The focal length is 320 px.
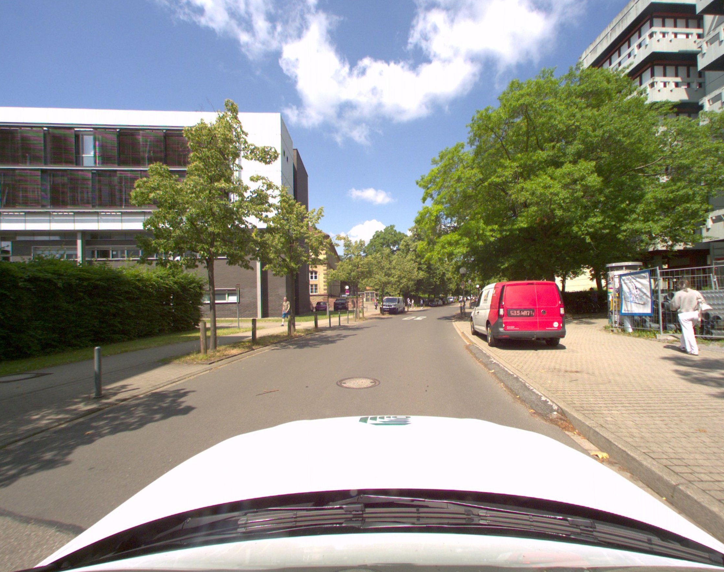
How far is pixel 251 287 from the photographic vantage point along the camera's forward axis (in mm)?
28203

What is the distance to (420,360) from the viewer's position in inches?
293

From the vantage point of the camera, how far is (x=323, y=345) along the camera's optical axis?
418 inches

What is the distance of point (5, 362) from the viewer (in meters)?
8.51

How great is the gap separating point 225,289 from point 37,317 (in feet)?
61.7

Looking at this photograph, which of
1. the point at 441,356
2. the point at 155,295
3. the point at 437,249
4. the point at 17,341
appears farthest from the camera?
the point at 437,249

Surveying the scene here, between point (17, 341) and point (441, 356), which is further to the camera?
point (17, 341)

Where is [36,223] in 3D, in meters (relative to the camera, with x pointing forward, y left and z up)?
(27.21, 25.92, 4.90)

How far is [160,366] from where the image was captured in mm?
7793

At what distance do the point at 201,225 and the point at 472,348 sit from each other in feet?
31.7

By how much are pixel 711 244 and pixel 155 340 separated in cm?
4300

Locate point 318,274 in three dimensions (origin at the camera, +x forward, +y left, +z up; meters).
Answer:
(55.97, 7.36, 1.96)

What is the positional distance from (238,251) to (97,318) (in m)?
6.50

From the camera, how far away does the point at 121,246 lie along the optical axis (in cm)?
2836

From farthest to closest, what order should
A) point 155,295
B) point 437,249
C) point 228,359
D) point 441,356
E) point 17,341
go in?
point 437,249 → point 155,295 → point 17,341 → point 228,359 → point 441,356

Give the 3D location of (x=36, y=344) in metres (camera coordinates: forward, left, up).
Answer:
(9.41, 9.06, -1.64)

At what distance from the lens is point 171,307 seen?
15365 millimetres

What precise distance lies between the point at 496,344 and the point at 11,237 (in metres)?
40.4

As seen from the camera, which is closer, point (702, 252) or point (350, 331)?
point (350, 331)

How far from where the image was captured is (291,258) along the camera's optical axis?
1473 cm

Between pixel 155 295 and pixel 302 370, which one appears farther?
pixel 155 295

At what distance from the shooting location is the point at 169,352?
32.0 feet

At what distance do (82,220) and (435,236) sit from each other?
28294 mm
